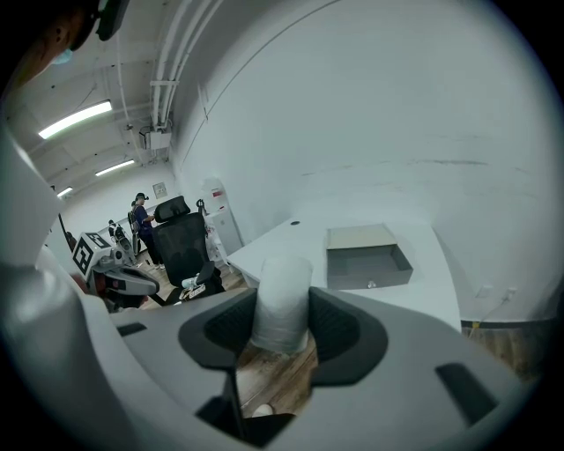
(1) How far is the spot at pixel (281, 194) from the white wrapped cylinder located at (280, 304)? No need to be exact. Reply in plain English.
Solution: The Euclidean distance from the spot at pixel (281, 194) to the white wrapped cylinder located at (280, 304) measures 97 centimetres.
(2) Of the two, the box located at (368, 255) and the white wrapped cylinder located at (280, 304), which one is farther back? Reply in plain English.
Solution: Checking the box located at (368, 255) against the white wrapped cylinder located at (280, 304), the farther from the camera turns out to be the box.
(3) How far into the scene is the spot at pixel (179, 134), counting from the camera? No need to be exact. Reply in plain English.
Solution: The distance between the camera and the spot at pixel (179, 134) comes out to 215 centimetres.
